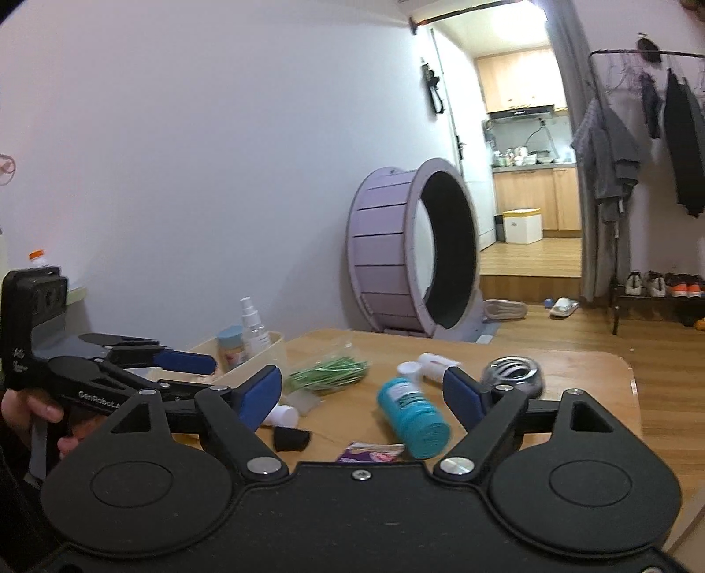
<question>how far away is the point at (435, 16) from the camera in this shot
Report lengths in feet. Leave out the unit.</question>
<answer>5.9</answer>
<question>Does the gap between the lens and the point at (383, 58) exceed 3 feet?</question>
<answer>Yes</answer>
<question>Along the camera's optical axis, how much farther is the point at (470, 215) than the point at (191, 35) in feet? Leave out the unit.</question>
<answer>3.0</answer>
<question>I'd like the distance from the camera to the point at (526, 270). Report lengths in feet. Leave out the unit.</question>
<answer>6.8</answer>
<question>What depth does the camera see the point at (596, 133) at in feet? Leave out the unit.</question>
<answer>3.9</answer>
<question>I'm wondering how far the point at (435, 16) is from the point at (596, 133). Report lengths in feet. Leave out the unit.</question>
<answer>5.2</answer>
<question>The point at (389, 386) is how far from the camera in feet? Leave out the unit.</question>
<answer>1.1</answer>
